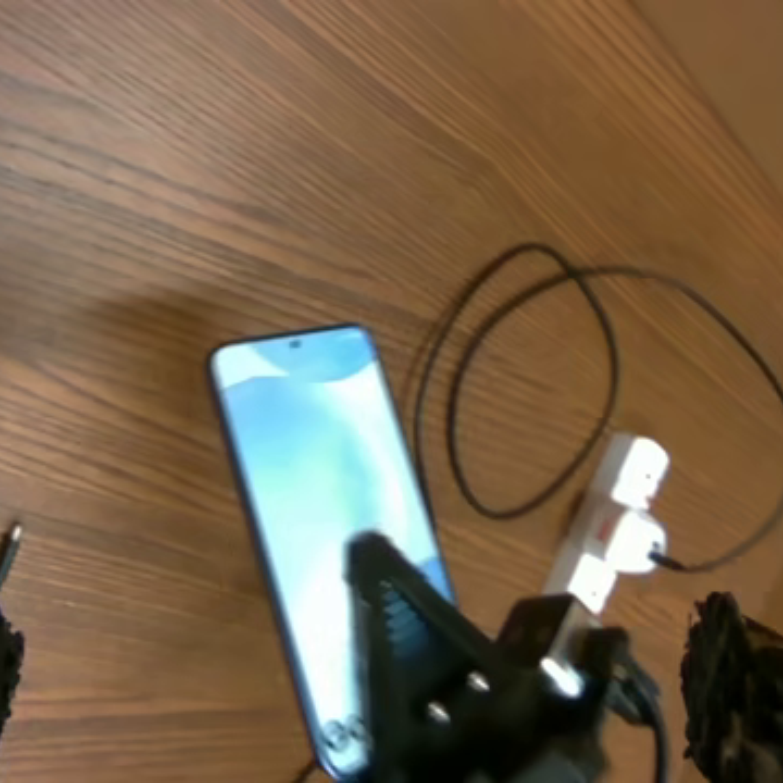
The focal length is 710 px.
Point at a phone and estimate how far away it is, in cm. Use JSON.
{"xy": [312, 431], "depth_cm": 27.0}
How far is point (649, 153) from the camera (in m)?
0.530
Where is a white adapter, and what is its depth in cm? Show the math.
Location: (616, 533)
Endpoints: (580, 508), (663, 546)
Apparent span = √((663 - 580)² + (546 - 508)²) = 91 px
Physical span ≈ 7.0 cm
Distance = focal length · physical span / apparent span = 710 · 7.0 / 91 = 54.6 cm
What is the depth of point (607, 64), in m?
0.485
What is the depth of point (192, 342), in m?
0.379
